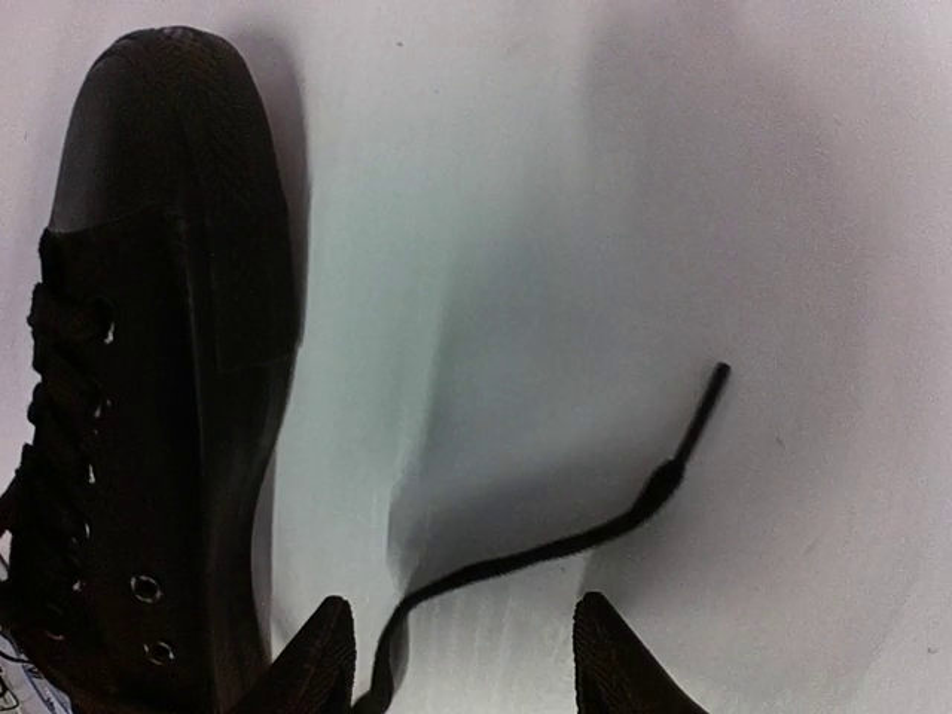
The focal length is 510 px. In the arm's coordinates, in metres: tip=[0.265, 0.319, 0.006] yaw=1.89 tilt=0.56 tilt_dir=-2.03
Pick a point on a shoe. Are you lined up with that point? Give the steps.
Shoe: at (167, 320)
Spot straight below the gripper: (494, 591)
Gap right in the picture ≈ -0.053 m
Gap up in the picture ≈ 0.060 m
Picture right, in the arm's axes = (cos(yaw), sin(yaw)) = (cos(1.89), sin(1.89)) = (-0.314, 0.949)
Picture up, in the arm's axes = (-sin(yaw), cos(yaw)) = (-0.949, -0.314)
Move = gap right · picture right + gap up · picture up = -0.053 · (-0.314, 0.949) + 0.060 · (-0.949, -0.314) = (-0.040, -0.069) m
New position = tip + move = (0.265, 0.319) + (-0.040, -0.069) = (0.225, 0.250) m
Distance to move = √((-0.040)² + (-0.069)²) = 0.080 m
Lined up (within 0.02 m)? 0.080 ≥ 0.02, so no
